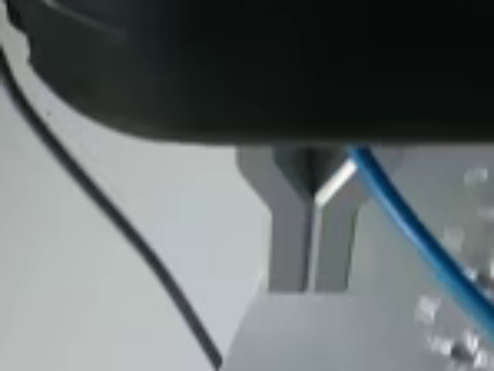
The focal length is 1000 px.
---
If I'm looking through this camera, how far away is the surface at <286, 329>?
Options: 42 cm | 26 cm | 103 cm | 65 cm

26 cm

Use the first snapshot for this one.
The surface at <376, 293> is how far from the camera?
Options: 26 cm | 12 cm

26 cm

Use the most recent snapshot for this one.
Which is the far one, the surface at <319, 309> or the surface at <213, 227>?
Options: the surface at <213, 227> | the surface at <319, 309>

the surface at <213, 227>

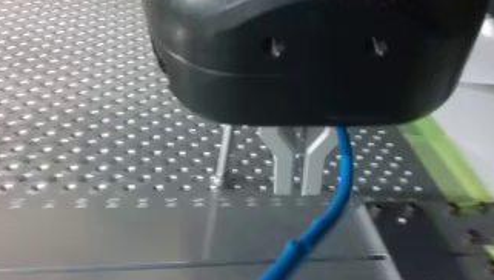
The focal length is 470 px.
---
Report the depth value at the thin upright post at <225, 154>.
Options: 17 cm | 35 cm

35 cm

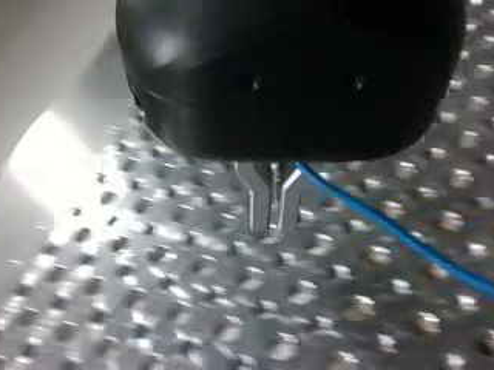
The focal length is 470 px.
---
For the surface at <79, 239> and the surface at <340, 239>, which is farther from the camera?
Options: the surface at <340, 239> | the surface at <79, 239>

the surface at <79, 239>

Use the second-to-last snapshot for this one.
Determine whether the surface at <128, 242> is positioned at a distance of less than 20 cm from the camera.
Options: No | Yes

No

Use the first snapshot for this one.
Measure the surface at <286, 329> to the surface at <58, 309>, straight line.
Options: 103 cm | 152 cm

103 cm

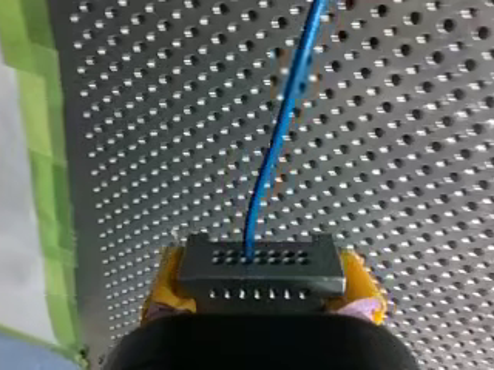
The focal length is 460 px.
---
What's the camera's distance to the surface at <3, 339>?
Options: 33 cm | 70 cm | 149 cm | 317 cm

70 cm

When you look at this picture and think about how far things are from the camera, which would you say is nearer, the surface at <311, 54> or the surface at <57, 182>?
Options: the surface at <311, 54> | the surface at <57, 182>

the surface at <311, 54>

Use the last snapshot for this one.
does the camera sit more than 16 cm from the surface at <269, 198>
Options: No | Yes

Yes

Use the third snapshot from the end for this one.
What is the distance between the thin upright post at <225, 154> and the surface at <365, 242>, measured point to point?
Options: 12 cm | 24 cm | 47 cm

12 cm

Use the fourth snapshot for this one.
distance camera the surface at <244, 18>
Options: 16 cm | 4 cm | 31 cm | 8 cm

31 cm

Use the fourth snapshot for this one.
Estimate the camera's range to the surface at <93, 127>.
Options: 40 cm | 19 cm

40 cm

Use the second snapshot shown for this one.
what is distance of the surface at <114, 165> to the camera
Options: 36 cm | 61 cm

36 cm

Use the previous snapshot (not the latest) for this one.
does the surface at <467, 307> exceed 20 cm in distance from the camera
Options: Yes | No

No

